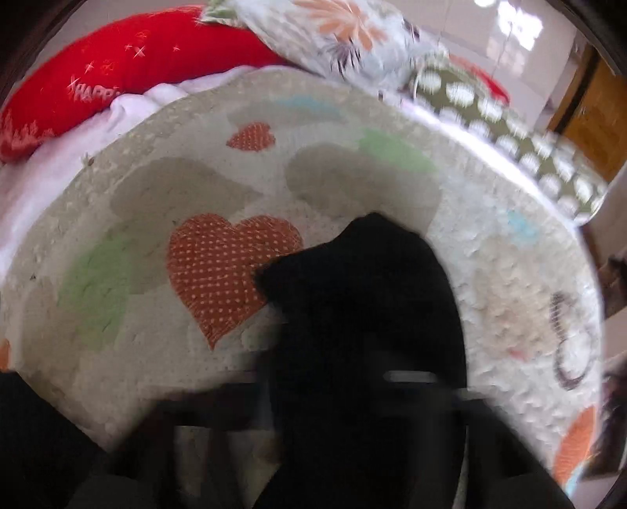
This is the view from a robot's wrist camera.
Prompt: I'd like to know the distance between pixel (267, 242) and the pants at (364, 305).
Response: Approximately 0.068 m.

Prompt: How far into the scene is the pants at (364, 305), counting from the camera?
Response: That's 0.111 m.

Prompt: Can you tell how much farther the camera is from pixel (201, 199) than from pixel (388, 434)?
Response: 0.083 m, approximately.

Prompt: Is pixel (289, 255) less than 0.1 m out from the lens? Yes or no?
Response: No

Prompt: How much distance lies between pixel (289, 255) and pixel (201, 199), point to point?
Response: That's roughly 0.080 m.

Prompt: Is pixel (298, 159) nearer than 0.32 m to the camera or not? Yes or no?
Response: Yes

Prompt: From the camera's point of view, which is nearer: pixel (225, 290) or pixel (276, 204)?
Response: It looks like pixel (225, 290) is nearer.

